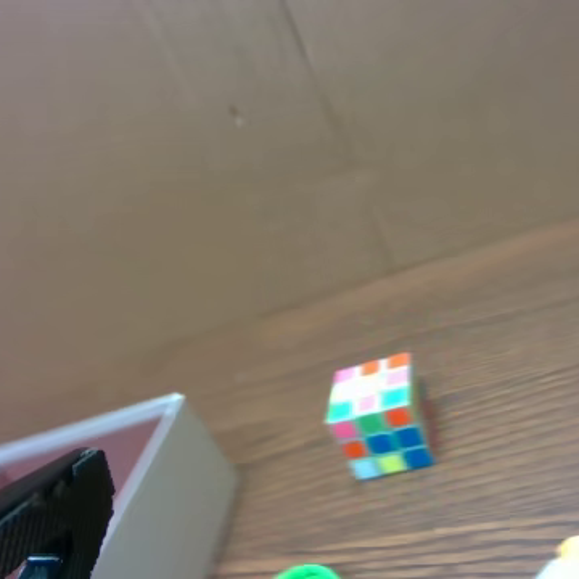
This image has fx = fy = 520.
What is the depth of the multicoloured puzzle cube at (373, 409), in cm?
35.0
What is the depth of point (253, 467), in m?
0.421
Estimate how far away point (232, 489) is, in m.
0.397
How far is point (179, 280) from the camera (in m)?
0.689
